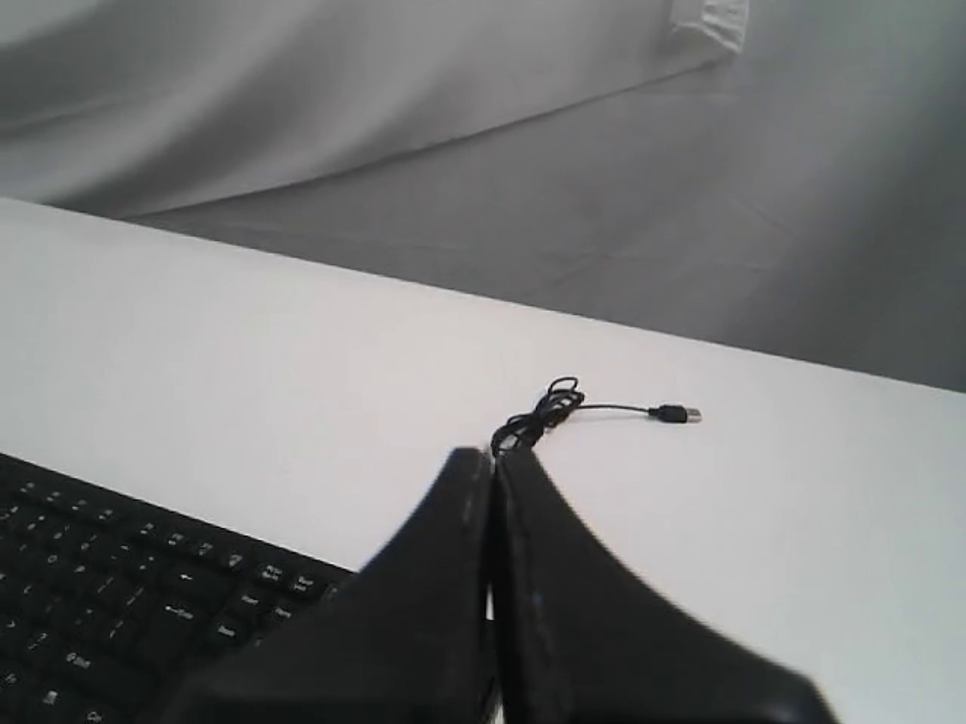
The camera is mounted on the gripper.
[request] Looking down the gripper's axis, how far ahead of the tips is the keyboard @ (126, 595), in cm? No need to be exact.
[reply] Approx. 21 cm.
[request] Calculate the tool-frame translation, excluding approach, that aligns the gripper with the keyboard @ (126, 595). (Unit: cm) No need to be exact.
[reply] You'd move 18 cm left and 18 cm down.
